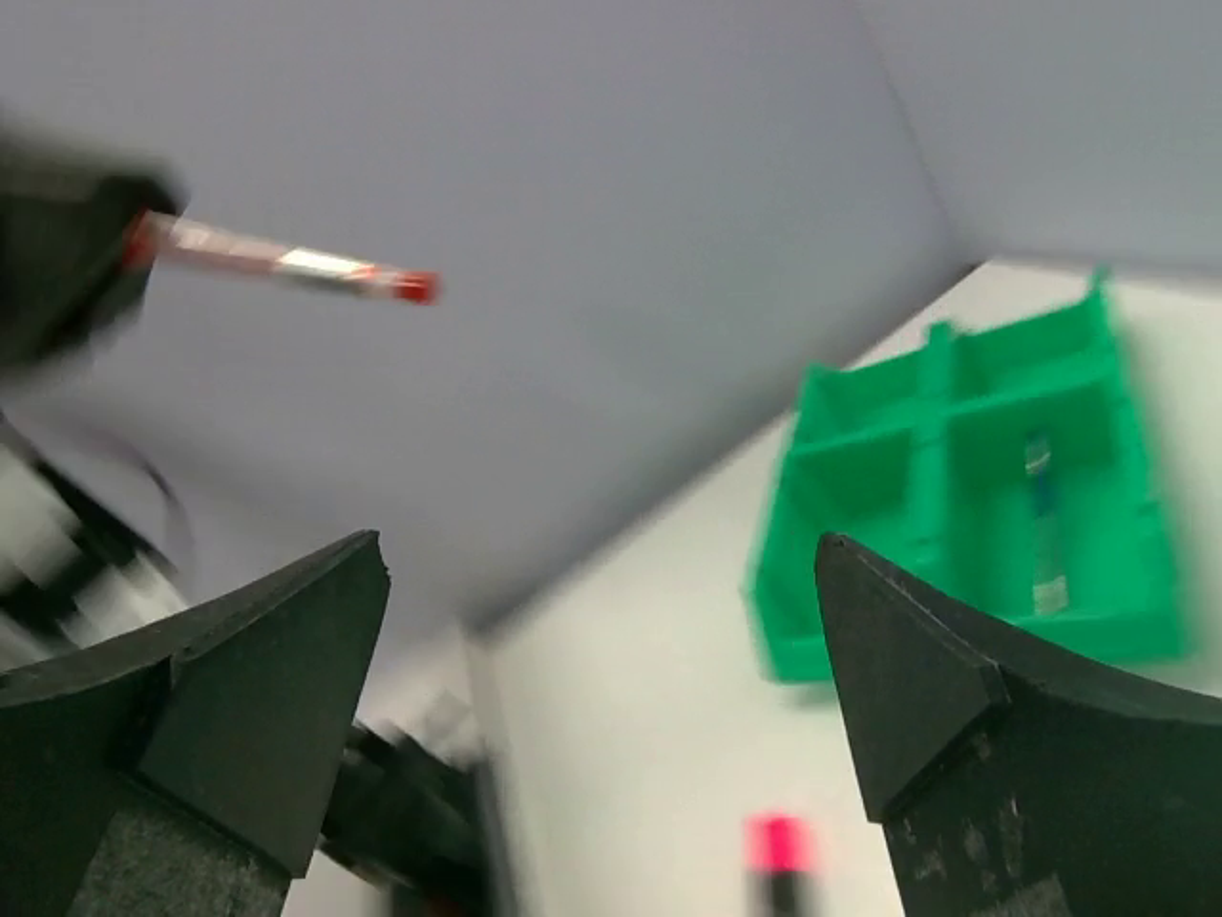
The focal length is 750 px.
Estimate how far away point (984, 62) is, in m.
0.654
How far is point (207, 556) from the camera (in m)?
0.725
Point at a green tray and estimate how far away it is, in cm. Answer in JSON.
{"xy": [948, 459], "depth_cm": 51.0}
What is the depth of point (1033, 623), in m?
0.409
